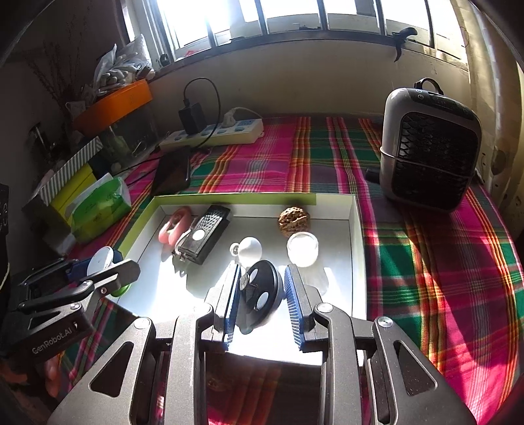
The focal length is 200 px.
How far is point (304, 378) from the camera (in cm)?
10.9
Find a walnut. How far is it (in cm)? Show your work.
Pixel: (293, 220)
Opposite edges: (278, 225), (309, 215)
Size in the image = sqrt((309 - 278)**2 + (225 - 215)**2) = 33 px
True size ~ 3.0 cm
Distance from the camera = focal length * true size / size in the image = 200 * 3.0 / 33 = 18.2 cm
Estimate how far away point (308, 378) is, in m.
0.11
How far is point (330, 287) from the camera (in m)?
0.15
